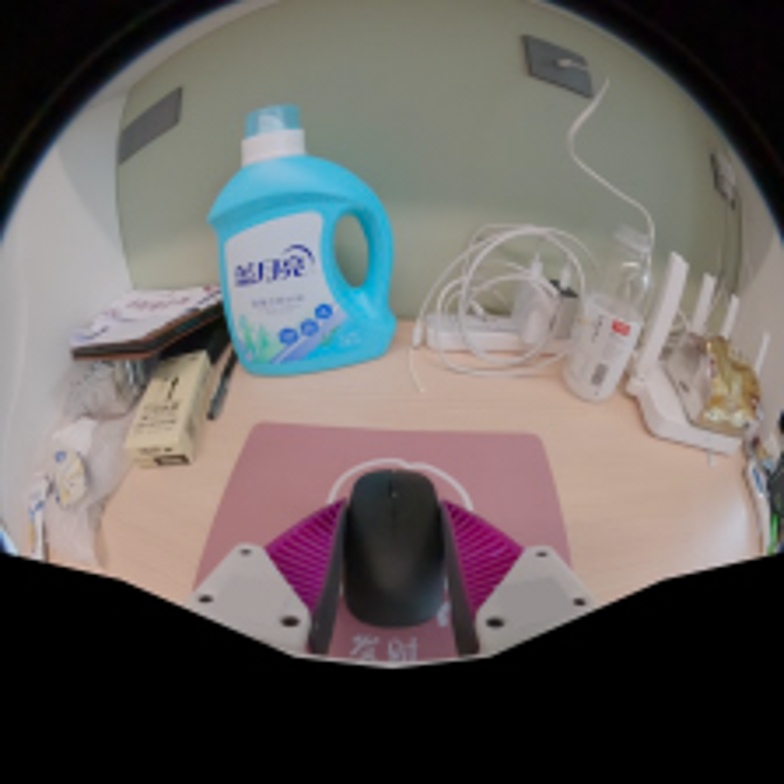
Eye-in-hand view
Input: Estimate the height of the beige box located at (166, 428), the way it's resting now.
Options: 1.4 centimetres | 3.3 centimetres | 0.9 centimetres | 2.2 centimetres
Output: 3.3 centimetres
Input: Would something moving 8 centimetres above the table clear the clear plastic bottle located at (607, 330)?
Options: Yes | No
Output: No
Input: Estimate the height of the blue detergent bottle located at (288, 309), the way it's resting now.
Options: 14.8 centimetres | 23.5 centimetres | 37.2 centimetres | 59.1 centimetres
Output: 23.5 centimetres
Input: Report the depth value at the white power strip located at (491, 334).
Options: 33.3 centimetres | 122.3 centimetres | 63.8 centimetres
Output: 33.3 centimetres
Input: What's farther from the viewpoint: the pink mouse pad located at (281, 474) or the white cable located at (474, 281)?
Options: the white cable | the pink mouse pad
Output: the white cable
